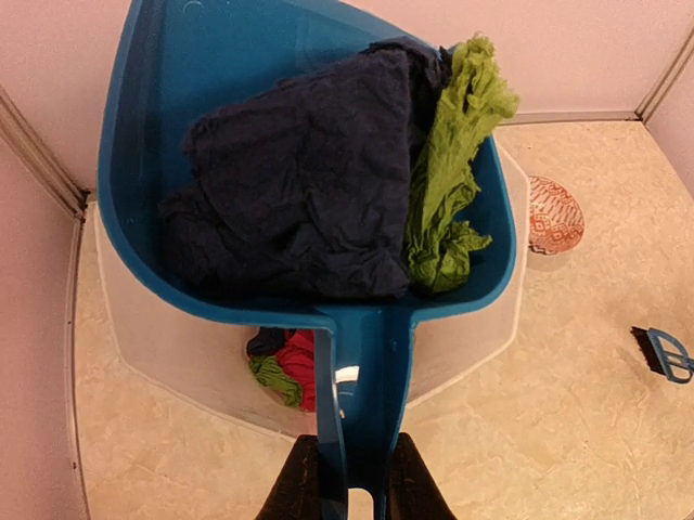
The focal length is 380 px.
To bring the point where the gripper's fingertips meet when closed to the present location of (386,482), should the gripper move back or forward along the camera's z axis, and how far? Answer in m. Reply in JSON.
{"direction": "back", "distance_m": 0.023}

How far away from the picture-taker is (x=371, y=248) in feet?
0.271

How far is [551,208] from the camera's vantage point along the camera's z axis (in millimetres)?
492

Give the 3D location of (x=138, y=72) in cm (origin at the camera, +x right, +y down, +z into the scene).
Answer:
(-5.3, -4.8, 7.9)

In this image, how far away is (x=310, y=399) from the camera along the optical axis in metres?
0.340

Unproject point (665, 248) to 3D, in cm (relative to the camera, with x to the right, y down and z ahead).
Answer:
(54.1, -2.0, 49.7)

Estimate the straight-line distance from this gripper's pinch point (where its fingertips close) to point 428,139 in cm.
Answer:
8.5

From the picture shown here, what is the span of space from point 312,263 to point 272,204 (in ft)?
0.049

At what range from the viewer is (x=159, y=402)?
1.286 ft

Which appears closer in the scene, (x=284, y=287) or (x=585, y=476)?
(x=284, y=287)

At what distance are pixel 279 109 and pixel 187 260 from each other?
38 millimetres

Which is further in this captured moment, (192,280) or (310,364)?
(310,364)

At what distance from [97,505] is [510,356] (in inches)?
21.21

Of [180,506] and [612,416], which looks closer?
[180,506]

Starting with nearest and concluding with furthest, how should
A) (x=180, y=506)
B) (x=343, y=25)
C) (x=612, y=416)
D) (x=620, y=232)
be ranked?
(x=343, y=25) < (x=180, y=506) < (x=612, y=416) < (x=620, y=232)

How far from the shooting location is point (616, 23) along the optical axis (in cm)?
44.7

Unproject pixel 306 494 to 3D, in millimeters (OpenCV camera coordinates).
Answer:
(-8, 43, 61)

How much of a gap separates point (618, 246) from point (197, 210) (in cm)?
61.8

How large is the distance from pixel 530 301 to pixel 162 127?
472 mm

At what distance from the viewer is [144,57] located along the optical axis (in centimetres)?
8.2

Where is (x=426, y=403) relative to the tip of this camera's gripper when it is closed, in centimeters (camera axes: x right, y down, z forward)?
(8.6, 10.8, 30.6)

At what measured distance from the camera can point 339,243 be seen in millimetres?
80

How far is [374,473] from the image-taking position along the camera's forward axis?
79mm

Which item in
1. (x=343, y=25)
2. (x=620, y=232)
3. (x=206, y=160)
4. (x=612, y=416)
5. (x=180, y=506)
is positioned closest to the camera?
(x=206, y=160)

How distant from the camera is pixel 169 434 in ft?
1.231

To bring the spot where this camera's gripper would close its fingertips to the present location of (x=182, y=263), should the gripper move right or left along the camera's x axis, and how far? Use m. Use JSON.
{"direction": "left", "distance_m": 0.037}

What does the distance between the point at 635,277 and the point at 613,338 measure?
0.392 ft
